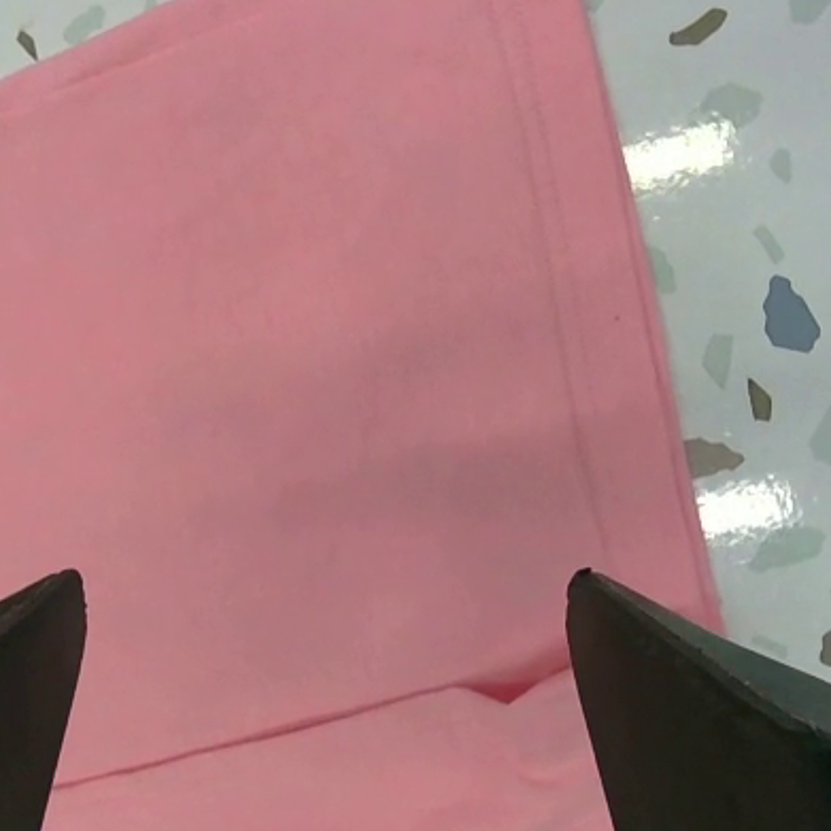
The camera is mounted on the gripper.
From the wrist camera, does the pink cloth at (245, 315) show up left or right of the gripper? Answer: Left, judging by the image.
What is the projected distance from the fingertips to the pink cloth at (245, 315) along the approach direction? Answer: Roughly 11.8 centimetres.
